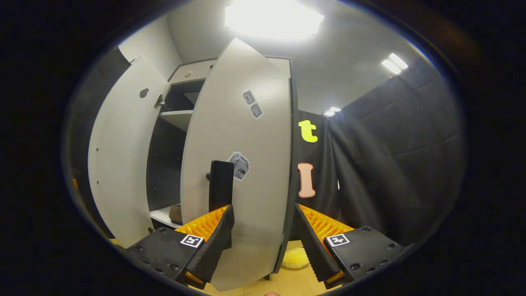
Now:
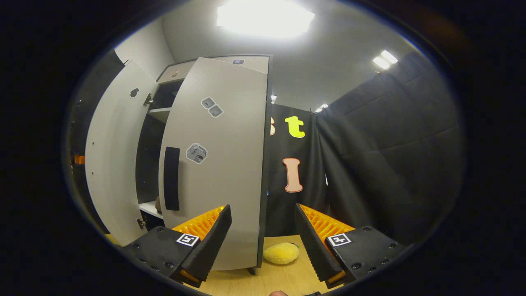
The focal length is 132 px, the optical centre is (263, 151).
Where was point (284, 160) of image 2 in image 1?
[298, 165]
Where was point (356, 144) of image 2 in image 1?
[370, 150]
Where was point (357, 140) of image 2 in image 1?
[370, 146]
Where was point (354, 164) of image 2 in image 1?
[367, 170]
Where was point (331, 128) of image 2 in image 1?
[344, 132]
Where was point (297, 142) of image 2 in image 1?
[310, 146]
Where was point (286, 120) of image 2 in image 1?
[299, 124]
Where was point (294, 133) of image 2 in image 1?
[307, 137]
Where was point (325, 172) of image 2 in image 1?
[337, 178]
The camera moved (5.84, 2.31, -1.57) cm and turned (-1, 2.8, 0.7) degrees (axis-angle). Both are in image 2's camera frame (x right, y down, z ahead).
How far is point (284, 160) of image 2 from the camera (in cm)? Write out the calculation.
Same point in image 1: (298, 165)
Lens distortion: small
Without the rotation = (298, 165) rotated by (1, -2.8, -0.7) degrees = (291, 162)
Parallax in x = 291 − 284 = 7 px, too small to triangulate
Depth by eye ≈ 106.8 cm
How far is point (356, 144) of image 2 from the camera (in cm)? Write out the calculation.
Same point in image 1: (370, 150)
Lens distortion: too large to triangulate
Depth by eye ≈ 74.4 cm
